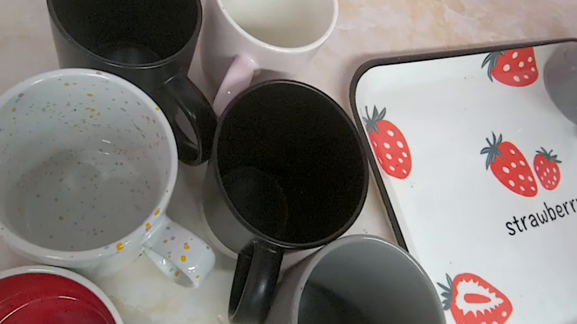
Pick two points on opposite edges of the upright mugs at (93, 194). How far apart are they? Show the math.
Actual span ≈ 9.0 cm
Opposite edges: (83, 270), (110, 75)
Span in pixels = √((110 − 83)² + (270 − 75)²) = 197 px
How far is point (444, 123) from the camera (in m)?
0.408
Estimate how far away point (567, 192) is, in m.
0.427
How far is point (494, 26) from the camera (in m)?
0.484
